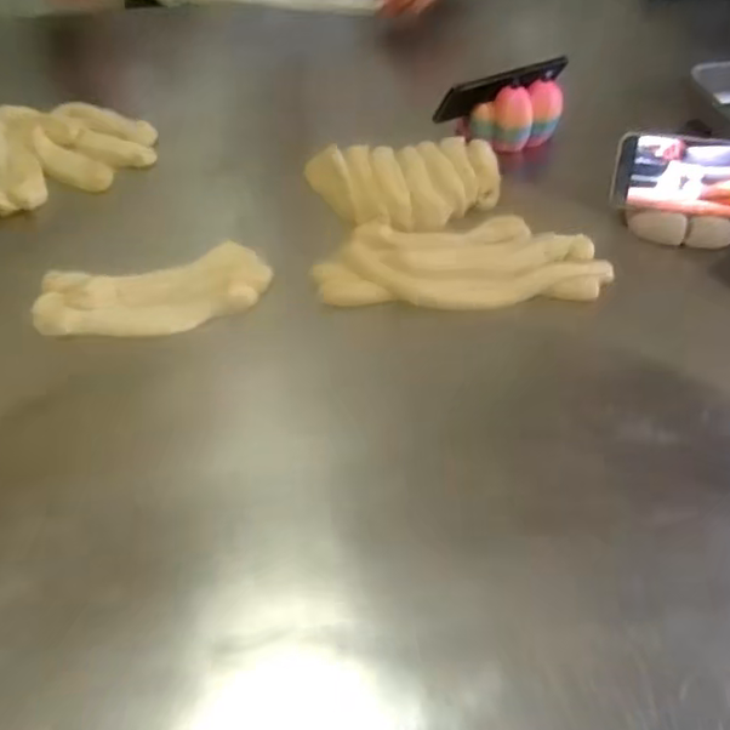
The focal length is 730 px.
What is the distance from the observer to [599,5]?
1781 mm

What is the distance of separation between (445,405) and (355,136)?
1.01 meters

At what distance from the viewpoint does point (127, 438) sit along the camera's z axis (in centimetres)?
60.3

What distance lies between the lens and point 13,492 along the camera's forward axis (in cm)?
53.5

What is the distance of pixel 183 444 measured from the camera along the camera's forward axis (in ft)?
2.02

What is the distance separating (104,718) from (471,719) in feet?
0.72

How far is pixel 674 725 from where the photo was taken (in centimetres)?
43.9

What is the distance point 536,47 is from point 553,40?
4.6cm

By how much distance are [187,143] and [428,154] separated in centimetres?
78.1

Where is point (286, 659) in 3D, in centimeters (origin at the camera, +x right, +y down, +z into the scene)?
(-5.0, 18.6, 45.4)

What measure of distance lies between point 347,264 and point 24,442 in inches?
12.28

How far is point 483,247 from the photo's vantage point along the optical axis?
2.291 ft

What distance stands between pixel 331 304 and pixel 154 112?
0.90 meters

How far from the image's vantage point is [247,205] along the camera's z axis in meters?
0.83

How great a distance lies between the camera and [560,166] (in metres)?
1.91

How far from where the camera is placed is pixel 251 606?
0.47 meters

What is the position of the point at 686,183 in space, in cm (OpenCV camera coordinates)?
(32.4, -18.3, 74.3)

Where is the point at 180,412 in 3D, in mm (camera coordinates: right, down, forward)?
(-162, 42, 631)
